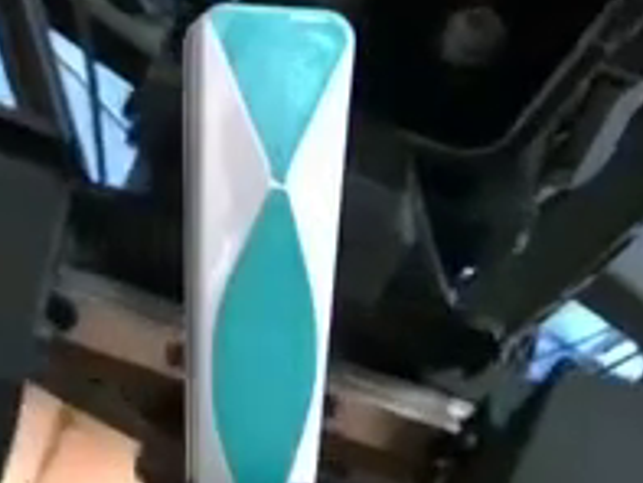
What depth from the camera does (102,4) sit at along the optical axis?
83.4 centimetres

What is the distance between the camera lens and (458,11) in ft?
0.486

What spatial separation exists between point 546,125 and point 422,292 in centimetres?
3.0

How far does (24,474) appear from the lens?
52.4 cm

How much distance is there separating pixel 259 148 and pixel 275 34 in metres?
0.011

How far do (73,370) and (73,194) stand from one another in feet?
0.106

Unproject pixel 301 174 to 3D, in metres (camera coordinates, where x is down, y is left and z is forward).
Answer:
(-0.006, 0.002, 0.104)

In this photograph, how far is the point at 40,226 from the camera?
129mm

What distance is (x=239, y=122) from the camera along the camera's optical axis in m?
0.102

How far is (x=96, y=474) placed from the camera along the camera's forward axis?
0.556 metres

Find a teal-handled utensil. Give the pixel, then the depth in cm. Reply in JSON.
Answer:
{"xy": [256, 341], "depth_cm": 10.3}

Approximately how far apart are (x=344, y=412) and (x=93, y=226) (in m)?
0.047

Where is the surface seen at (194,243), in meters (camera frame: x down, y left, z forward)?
(0.000, 0.013, 0.102)

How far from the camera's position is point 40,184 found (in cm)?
13.0

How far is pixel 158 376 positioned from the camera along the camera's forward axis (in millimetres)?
160
